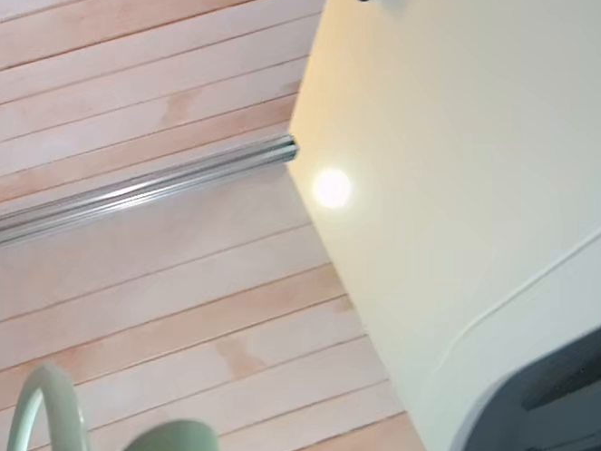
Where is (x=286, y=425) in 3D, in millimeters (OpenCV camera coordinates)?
(-25, 277, 924)

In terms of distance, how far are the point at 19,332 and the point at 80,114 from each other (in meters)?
0.322

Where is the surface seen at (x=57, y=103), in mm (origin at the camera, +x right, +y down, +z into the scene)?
(-327, -158, 792)

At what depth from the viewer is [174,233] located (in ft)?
3.306

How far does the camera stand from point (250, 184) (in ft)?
3.579

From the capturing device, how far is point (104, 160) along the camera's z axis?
3.058 ft

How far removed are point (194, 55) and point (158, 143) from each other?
0.159 metres

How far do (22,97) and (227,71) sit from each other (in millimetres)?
311

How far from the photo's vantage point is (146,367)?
2.939ft

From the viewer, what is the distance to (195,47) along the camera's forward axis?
85.9 cm

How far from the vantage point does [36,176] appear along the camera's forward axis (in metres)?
0.873

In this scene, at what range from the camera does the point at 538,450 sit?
306.4cm

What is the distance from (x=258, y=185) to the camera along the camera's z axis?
1094 mm

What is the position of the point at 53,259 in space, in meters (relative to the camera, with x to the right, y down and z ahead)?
(-0.394, 0.049, 0.921)

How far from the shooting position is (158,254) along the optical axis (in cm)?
98.2
